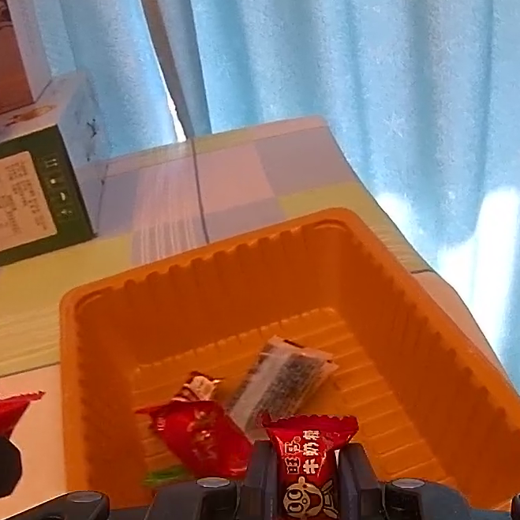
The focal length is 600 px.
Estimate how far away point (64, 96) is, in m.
0.582
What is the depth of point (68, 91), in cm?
59.7
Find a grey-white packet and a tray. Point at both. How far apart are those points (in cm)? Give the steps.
Grey-white packet: pixel (282, 375), depth ≈ 35.6 cm
Tray: pixel (88, 323), depth ≈ 38.1 cm
Difference across the image ≈ 13.5 cm
Depth difference = 38.1 - 35.6 = 2.5 cm
Straight-line distance = √(difference across the image² + depth difference²) = √(13.5² + 2.5²) = 13.7 cm
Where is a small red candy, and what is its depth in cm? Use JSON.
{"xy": [309, 481], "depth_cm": 12.8}
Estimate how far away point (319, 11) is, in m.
0.695
